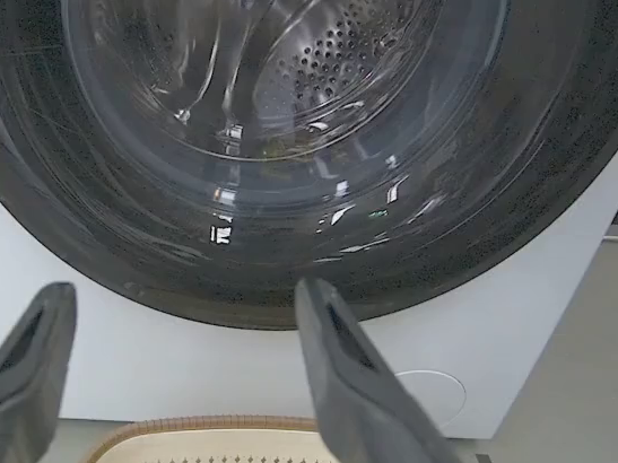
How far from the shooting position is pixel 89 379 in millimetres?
566

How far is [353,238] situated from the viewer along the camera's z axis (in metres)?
0.46

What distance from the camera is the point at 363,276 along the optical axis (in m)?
0.46

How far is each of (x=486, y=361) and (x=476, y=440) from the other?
0.17 meters

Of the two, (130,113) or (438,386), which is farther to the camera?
(438,386)

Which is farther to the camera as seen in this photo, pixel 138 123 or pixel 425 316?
pixel 425 316

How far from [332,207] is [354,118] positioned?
0.244 ft

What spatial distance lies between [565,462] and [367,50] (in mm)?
558

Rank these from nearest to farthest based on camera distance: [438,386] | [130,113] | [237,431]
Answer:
1. [130,113]
2. [237,431]
3. [438,386]

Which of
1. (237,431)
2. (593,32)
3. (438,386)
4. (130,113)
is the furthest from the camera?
(438,386)

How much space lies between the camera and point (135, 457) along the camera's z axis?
0.48 meters

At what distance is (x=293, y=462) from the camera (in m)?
0.53

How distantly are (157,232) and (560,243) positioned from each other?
34.7 cm

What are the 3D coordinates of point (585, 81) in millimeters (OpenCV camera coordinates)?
(176, -96, 401)

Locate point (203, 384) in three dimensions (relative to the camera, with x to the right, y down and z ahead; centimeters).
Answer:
(-11.4, 16.7, 58.5)

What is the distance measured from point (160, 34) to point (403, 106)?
20.0 cm

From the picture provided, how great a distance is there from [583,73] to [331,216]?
0.19 metres

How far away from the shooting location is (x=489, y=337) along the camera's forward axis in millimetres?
582

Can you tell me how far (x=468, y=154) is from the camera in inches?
17.21

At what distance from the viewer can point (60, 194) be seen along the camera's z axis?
1.335ft

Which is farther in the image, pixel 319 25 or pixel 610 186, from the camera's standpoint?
pixel 610 186

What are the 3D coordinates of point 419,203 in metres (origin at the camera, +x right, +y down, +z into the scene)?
(0.081, -0.020, 0.447)

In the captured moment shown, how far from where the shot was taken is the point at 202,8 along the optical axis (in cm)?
41.9
